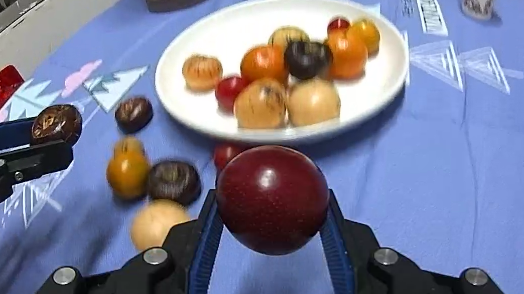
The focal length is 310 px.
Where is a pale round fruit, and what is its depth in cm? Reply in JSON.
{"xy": [314, 101], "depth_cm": 23.6}
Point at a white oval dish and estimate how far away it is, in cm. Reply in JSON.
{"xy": [230, 31], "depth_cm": 38.4}
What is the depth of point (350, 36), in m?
0.28
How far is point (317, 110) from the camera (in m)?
0.23
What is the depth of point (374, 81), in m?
0.29
